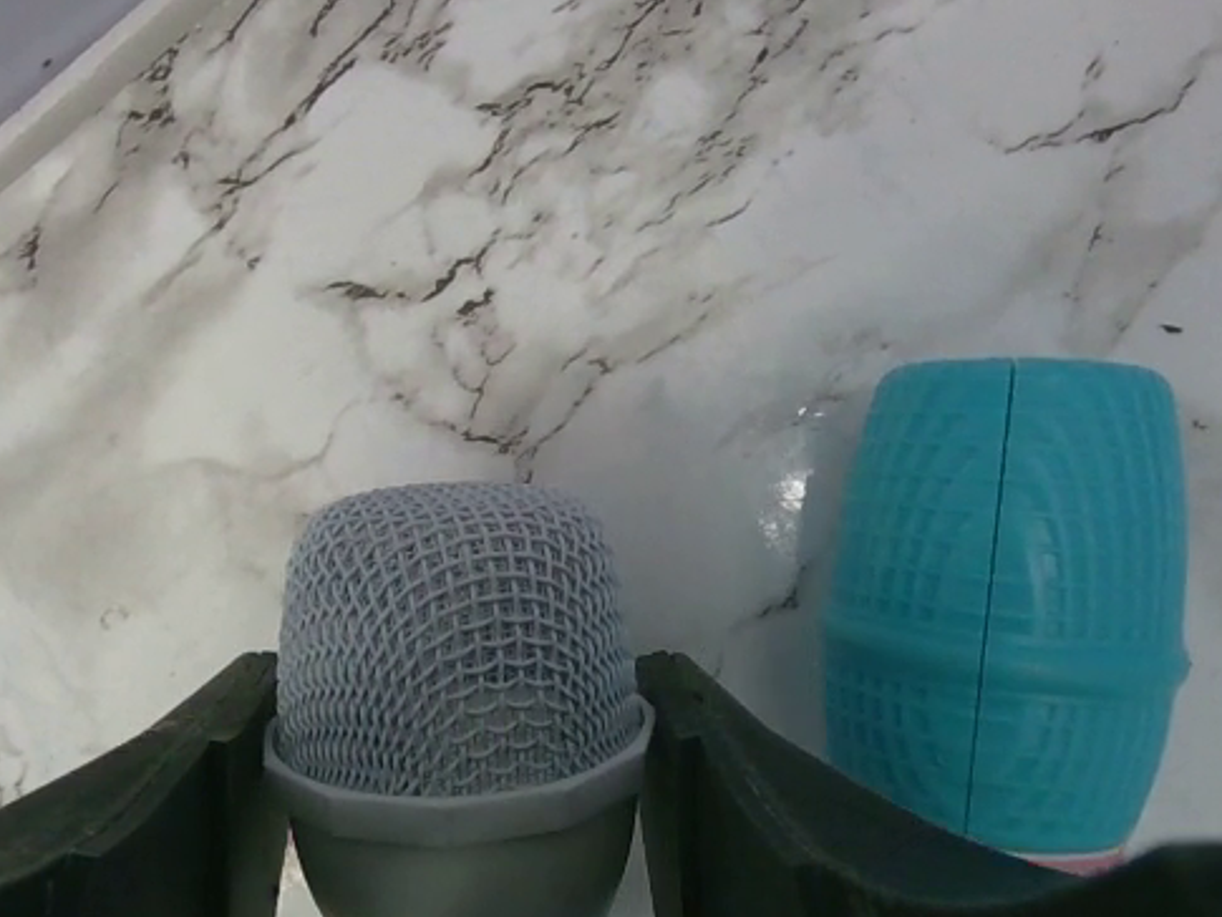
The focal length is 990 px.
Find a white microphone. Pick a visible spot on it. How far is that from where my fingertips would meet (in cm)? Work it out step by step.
Where the fingertips would meet: at (470, 680), depth ≈ 14.9 cm
White microphone: at (462, 726), depth ≈ 11.0 cm
Forward = object depth − fingertip depth = 11.0 − 14.9 = -3.9 cm
Right of the fingertips ≈ 0.1 cm
Down from the fingertips ≈ 0.0 cm
Distance = √(forward² + right² + down²) = √((-3.9)² + 0.1² + 0.0²) = 3.9 cm
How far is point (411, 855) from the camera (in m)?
0.11
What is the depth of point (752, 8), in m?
0.16
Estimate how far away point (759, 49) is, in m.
0.16
